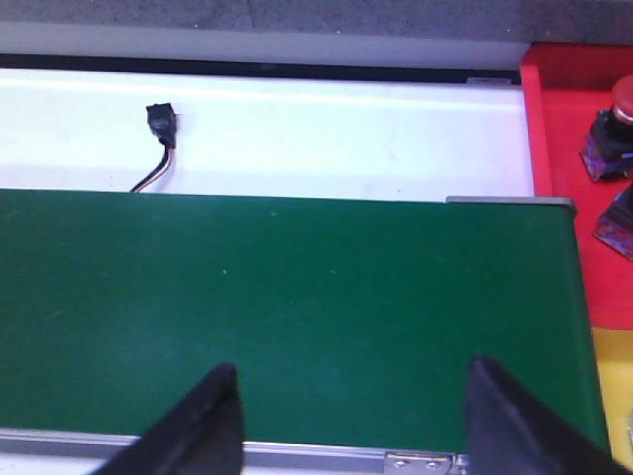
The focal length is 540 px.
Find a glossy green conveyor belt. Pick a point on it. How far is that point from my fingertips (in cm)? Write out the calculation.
Where the fingertips would meet: at (364, 402), depth ≈ 11.7 cm
Glossy green conveyor belt: at (350, 310), depth ≈ 30.4 cm
Forward = object depth - fingertip depth = 30.4 - 11.7 = 18.7 cm
Right of the fingertips ≈ -0.3 cm
Down from the fingertips ≈ 0.0 cm
Distance = √(forward² + right² + down²) = √(18.7² + (-0.3)² + 0.0²) = 18.7 cm
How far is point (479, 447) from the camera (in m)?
0.103
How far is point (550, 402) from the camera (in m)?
0.276
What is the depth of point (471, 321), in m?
0.298
